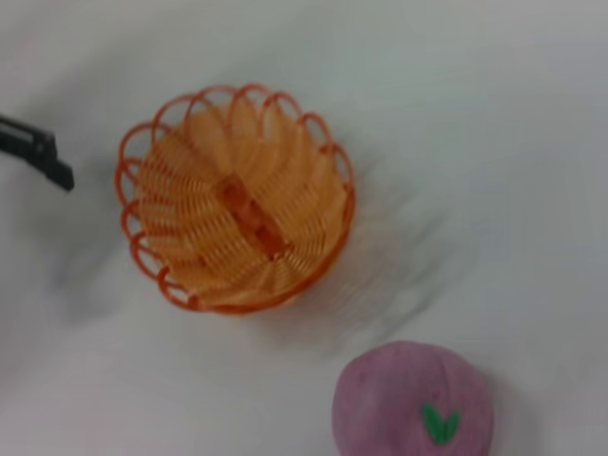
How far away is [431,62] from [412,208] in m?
0.113

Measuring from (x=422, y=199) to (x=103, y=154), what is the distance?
248mm

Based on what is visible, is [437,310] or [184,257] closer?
[437,310]

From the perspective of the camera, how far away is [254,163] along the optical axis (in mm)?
360

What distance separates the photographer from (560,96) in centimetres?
32.6

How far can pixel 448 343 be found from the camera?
27.2 cm

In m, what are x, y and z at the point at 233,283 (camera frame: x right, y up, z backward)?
(-0.042, -0.030, -0.314)

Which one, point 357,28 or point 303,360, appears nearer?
point 303,360

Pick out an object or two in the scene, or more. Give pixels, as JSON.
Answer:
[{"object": "orange wire basket", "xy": [235, 221]}]

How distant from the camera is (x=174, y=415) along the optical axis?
0.977 feet

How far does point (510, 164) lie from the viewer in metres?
0.312

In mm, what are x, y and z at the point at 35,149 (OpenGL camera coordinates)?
(-169, 49, -357)

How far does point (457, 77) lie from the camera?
35.9 cm

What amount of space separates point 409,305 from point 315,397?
0.212ft

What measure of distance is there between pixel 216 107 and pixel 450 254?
176 millimetres

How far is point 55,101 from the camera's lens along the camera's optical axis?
494 millimetres

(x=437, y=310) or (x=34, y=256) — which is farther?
(x=34, y=256)

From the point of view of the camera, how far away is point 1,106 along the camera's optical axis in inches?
20.33
